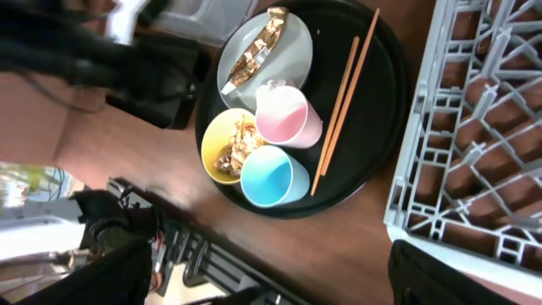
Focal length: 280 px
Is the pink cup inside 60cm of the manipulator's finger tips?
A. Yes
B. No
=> A. Yes
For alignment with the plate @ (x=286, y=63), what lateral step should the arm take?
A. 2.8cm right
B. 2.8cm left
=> A. 2.8cm right
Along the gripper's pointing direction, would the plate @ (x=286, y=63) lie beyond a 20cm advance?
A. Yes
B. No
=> A. Yes
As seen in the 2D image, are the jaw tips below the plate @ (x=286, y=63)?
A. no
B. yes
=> B. yes
